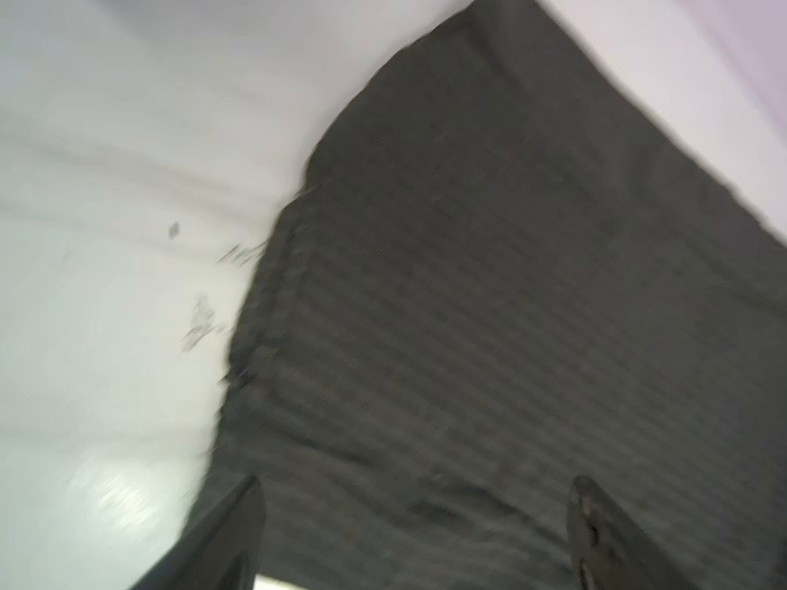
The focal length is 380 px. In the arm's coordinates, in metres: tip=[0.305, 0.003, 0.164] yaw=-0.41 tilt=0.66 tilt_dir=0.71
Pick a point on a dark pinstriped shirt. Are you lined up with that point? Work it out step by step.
Dark pinstriped shirt: pixel (534, 299)
Going straight down, the gripper lands at: (340, 400)
Gap right in the picture ≈ 0.142 m
Gap up in the picture ≈ 0.060 m
Picture right, in the arm's axes = (cos(yaw), sin(yaw)) = (cos(-0.41), sin(-0.41)) = (0.917, -0.399)
Picture up, in the arm's axes = (-sin(yaw), cos(yaw)) = (0.399, 0.917)
Move = gap right * picture right + gap up * picture up = 0.142 * (0.917, -0.399) + 0.060 * (0.399, 0.917) = (0.154, -0.002) m
Target = tip + move = (0.305, 0.003) + (0.154, -0.002) = (0.459, 0.001) m
Length of the move = sqrt(0.154^2 + (-0.002)^2) = 0.154 m
Lined up (within 0.02 m)? 0.154 >= 0.02, so no
